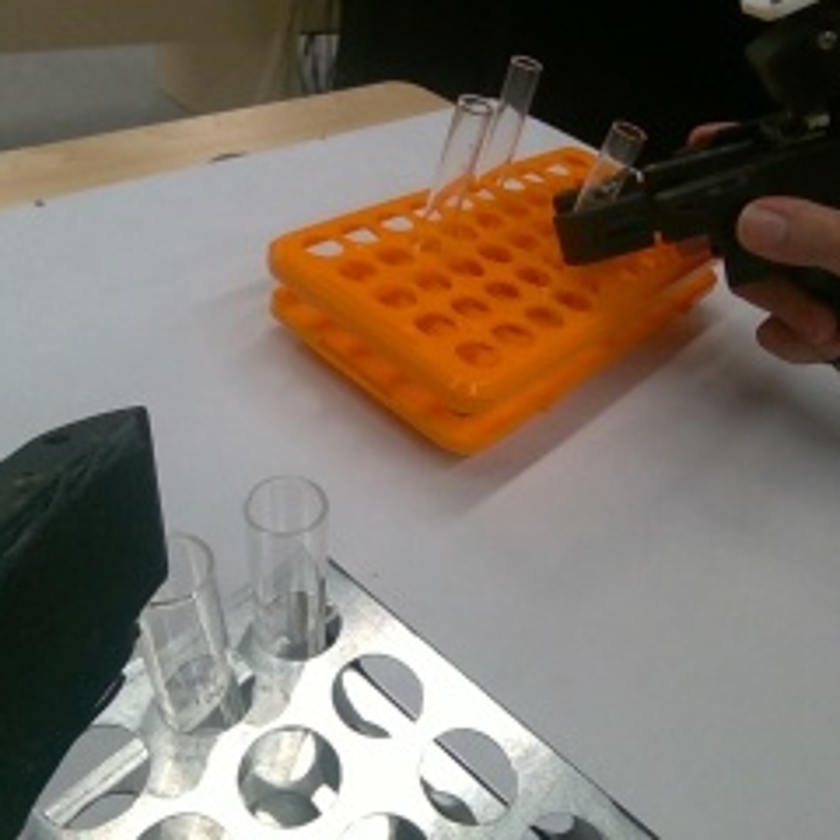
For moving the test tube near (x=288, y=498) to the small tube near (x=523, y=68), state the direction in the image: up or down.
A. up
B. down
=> A
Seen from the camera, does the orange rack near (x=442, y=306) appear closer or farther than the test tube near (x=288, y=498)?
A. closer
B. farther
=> B
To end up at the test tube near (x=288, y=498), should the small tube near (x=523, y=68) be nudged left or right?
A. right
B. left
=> B
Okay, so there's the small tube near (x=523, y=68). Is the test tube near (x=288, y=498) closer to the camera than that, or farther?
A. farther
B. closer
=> B
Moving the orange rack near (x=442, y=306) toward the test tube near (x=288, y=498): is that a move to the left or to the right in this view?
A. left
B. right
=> A
